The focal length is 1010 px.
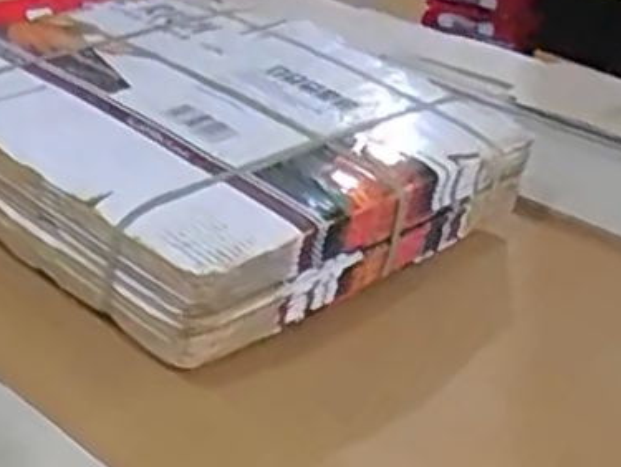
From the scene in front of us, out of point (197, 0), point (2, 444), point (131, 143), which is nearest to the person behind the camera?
point (2, 444)

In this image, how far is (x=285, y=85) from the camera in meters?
1.021

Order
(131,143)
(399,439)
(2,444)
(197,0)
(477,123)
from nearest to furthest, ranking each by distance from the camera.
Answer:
(2,444)
(399,439)
(131,143)
(477,123)
(197,0)

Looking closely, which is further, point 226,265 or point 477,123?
point 477,123

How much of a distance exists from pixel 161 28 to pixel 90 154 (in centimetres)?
30.5

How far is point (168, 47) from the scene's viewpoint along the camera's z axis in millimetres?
1104

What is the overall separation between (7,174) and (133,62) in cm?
21.5

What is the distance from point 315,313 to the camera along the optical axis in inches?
33.57

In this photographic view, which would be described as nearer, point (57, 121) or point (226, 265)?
point (226, 265)

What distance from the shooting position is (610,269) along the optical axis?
39.53 inches

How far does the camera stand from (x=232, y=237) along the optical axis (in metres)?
0.760

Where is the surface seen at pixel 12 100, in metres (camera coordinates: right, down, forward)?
(-0.275, -0.123, 0.933)

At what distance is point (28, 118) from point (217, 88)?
0.187m

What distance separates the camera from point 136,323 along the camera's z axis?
777 millimetres

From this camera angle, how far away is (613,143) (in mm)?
1182

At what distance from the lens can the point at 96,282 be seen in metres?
0.802

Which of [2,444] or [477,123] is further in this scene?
[477,123]

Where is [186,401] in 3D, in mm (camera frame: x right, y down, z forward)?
(-98, 133, 793)

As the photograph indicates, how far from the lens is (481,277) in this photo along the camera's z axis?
3.166 ft

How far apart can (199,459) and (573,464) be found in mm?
283

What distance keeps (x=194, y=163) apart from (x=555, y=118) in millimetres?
563

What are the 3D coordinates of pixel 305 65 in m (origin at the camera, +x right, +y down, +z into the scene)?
(-0.006, -0.177, 1.083)
